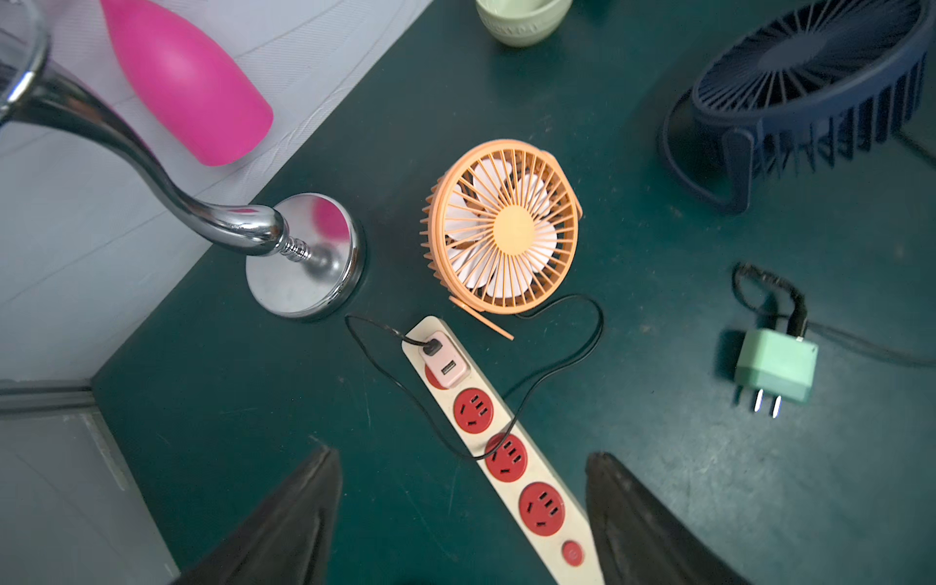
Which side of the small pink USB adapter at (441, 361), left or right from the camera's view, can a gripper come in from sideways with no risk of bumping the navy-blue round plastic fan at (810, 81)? left
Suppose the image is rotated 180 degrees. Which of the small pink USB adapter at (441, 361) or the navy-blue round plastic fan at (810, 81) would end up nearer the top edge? the small pink USB adapter
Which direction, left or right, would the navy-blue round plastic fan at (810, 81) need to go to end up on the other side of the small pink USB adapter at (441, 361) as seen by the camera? left
